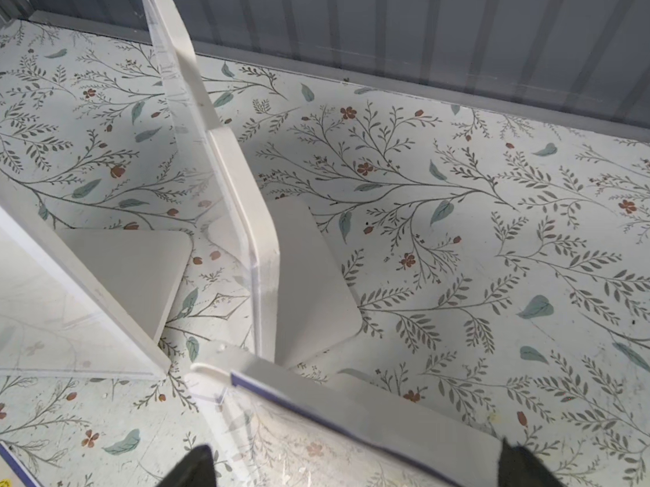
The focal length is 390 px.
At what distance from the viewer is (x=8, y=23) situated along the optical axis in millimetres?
572

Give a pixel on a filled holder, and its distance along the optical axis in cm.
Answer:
(403, 415), 29.8 cm

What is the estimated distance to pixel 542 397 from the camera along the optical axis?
0.959 ft

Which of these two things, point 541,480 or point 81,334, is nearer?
point 541,480

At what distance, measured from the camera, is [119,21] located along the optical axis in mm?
580

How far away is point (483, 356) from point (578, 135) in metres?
0.258

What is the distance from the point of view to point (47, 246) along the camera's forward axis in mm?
217

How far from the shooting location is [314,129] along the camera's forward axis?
1.436 ft

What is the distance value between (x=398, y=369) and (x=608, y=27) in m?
0.367

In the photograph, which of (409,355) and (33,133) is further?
(33,133)

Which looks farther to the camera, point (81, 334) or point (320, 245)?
point (320, 245)

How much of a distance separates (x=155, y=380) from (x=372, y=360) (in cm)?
17.7

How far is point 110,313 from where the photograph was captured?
263 mm

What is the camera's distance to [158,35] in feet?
0.707

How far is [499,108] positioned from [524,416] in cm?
31.9

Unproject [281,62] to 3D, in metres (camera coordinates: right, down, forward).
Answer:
(-0.051, -0.213, 0.503)

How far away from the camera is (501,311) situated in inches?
12.83

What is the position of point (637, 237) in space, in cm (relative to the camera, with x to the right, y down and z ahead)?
(29.7, -0.5, 34.0)
